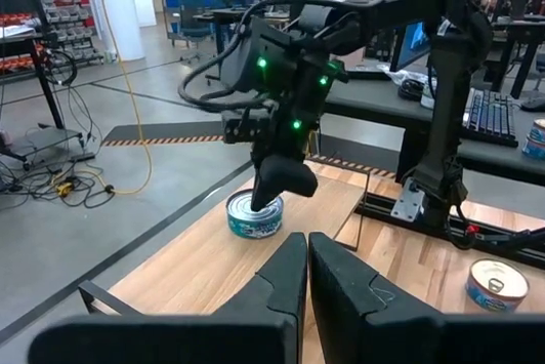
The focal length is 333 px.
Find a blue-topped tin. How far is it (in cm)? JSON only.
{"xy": [255, 214], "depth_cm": 47.3}
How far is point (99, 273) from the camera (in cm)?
175.9
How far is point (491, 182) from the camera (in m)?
2.467
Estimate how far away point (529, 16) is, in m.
3.214
